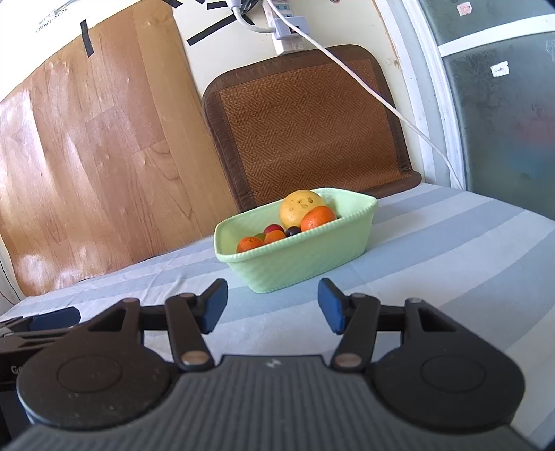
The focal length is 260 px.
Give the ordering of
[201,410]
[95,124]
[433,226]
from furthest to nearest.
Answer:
[95,124] → [433,226] → [201,410]

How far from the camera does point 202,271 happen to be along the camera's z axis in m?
0.353

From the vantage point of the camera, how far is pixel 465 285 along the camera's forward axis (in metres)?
0.159

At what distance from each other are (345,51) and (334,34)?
0.183ft

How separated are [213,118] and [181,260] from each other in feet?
0.865

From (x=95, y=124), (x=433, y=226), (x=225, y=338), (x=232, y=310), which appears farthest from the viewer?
(x=95, y=124)

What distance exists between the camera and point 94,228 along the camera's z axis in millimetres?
502

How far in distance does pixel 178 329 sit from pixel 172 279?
0.311 m

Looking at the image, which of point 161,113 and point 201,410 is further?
point 161,113

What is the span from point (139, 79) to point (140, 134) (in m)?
0.119

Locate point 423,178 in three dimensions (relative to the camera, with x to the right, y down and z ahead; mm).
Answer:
(359, -103, 526)

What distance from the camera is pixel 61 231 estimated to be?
1.634ft

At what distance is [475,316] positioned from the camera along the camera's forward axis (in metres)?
0.127

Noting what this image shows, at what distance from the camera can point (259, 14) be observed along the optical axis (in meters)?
0.408

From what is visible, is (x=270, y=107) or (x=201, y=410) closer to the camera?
(x=201, y=410)

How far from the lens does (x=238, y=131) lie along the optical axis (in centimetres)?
45.7

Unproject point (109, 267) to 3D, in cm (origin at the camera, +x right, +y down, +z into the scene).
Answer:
(-38.2, 10.7, 52.0)

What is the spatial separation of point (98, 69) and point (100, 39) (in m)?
0.082

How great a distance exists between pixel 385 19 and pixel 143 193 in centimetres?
67.2

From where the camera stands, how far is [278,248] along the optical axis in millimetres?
220

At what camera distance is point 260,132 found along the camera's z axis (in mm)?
464

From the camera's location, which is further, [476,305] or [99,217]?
[99,217]

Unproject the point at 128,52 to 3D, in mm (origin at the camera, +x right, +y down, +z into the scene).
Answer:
(-301, -361, 398)
